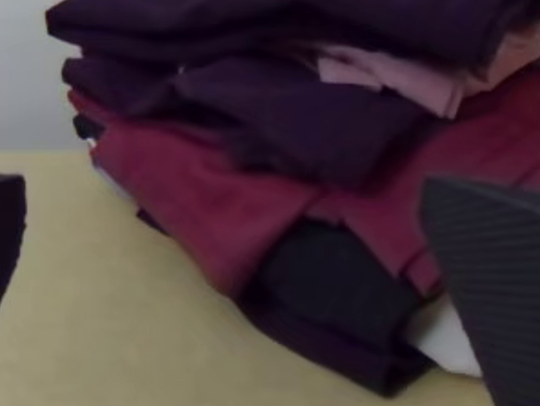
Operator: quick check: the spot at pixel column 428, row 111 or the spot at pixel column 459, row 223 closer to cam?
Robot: spot at pixel column 459, row 223
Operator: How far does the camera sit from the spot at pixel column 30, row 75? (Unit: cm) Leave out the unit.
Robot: 58.5
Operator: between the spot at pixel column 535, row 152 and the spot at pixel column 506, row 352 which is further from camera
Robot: spot at pixel column 535, row 152
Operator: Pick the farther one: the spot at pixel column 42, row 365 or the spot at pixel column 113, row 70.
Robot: spot at pixel column 113, row 70
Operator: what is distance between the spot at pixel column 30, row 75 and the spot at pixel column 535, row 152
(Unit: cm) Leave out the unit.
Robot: 48.9
